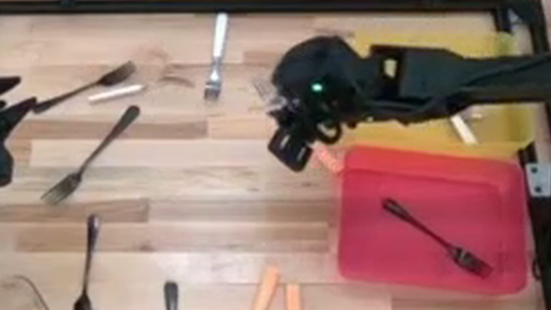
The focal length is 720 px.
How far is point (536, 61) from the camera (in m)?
0.706
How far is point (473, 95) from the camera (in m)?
0.730
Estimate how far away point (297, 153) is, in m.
0.875
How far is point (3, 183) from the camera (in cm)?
80.3
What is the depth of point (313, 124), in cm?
90.8
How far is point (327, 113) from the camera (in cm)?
86.3
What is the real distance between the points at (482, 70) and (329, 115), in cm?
19.7
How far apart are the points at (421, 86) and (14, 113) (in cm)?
46.1
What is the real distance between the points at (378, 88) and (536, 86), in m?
0.157
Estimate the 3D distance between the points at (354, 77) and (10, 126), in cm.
40.6
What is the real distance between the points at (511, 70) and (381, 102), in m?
0.133
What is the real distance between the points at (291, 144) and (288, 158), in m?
0.017
